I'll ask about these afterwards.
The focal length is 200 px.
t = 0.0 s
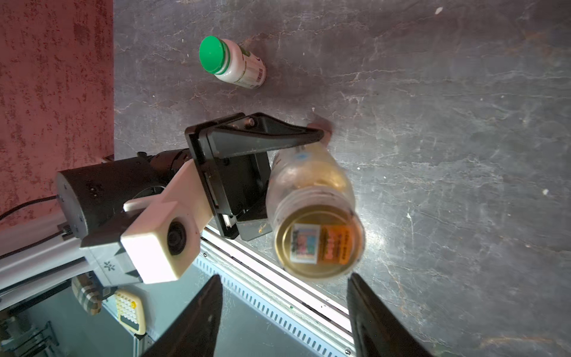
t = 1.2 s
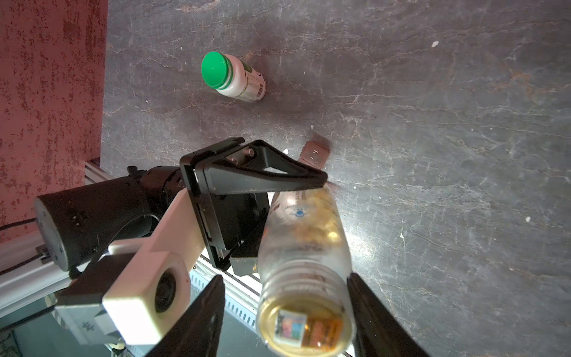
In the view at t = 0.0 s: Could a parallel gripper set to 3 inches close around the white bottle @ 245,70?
Yes.

